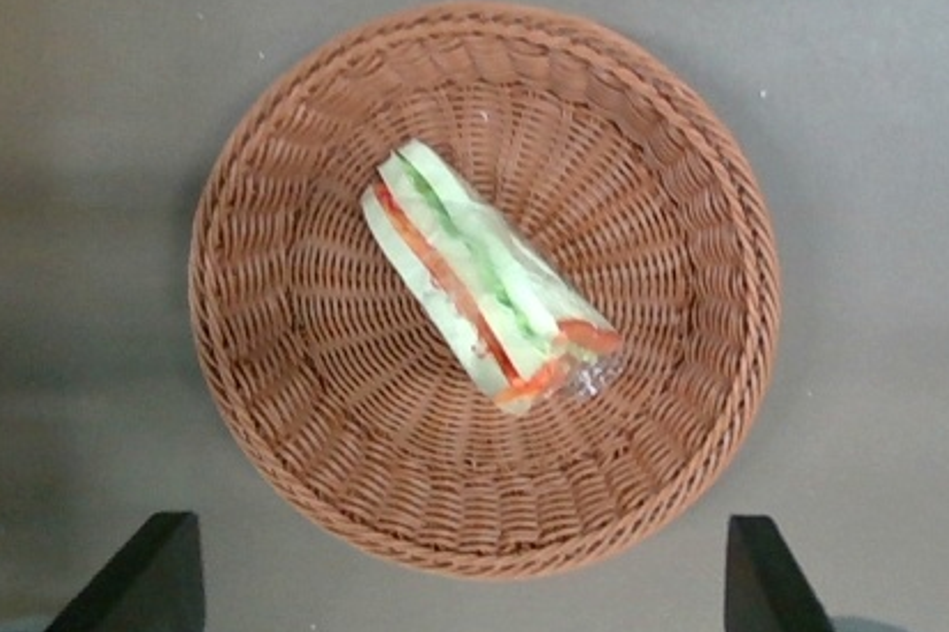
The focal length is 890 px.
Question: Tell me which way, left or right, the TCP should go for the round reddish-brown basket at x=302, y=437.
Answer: left

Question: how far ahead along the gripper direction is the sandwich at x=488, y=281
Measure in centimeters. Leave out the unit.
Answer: 22.8

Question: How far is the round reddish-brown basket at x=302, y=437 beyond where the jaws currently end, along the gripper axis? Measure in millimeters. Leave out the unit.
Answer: 304

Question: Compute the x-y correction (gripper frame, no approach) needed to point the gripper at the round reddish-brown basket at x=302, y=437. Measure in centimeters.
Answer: left: 11.3, down: 10.5

